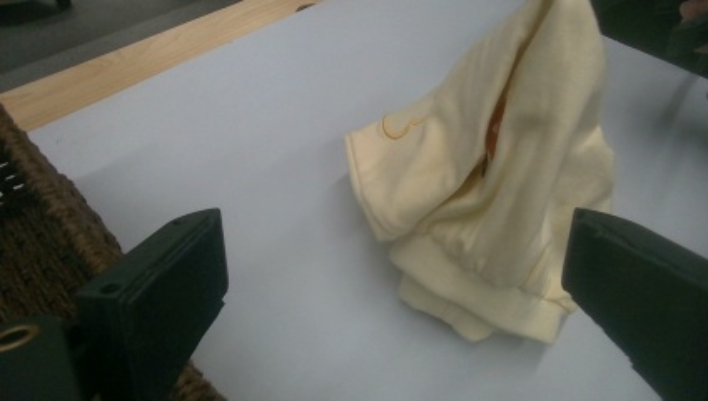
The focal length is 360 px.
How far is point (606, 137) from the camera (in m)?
0.382
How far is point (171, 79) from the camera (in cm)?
36.8
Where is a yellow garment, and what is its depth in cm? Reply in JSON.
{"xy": [491, 182], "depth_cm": 18.2}
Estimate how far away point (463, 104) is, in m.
0.204
